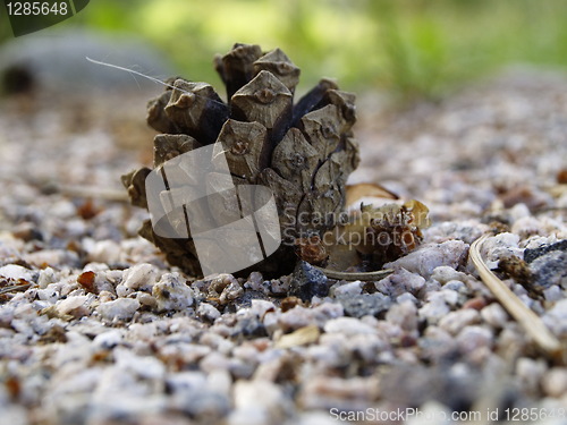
the pine cone at (259, 144) how wide
About 38mm.
Guess the length of the white pebble at (432, 257).
Maybe 15mm.
Which object, the white pebble at (432, 257) or the dry twig at (516, 305), has more distance to the camera?
The white pebble is the farther one.
